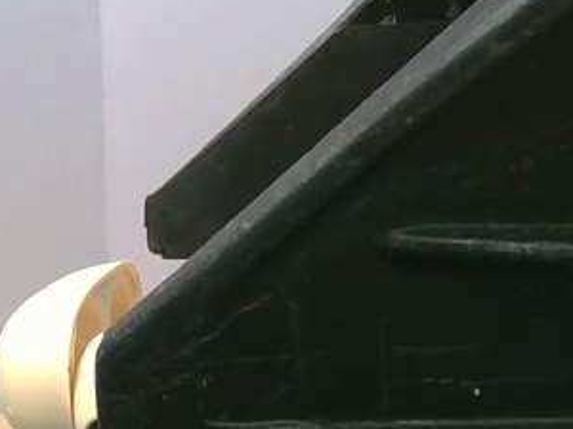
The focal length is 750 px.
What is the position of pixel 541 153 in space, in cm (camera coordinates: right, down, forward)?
(2.5, -0.6, 7.4)

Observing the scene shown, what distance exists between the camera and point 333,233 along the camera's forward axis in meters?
0.075

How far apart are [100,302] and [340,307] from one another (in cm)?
5.1

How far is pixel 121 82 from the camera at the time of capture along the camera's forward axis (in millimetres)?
874

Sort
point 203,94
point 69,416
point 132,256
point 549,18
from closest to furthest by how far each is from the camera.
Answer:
point 549,18 → point 69,416 → point 203,94 → point 132,256

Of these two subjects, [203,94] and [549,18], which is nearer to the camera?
[549,18]

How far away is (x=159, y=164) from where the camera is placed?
2.847 feet

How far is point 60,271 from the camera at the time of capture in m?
0.866

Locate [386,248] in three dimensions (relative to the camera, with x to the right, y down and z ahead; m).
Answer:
(0.010, 0.004, 0.075)

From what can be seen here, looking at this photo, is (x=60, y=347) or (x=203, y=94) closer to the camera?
(x=60, y=347)

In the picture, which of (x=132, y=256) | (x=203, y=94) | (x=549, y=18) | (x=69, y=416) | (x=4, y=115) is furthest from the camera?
(x=132, y=256)

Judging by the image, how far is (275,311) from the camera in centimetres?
7.6

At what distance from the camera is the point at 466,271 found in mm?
76

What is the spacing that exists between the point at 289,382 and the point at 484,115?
0.033 metres

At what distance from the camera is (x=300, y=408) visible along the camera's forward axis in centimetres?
7.9

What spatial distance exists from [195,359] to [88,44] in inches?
32.96

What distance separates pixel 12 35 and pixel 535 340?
2.545 feet

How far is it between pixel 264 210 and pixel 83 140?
2.735 ft

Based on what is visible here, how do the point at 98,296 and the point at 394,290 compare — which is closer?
the point at 394,290

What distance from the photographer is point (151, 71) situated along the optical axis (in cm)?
85.0

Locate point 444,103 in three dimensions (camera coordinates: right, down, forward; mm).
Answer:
(15, -10, 72)

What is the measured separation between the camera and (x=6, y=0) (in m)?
0.752
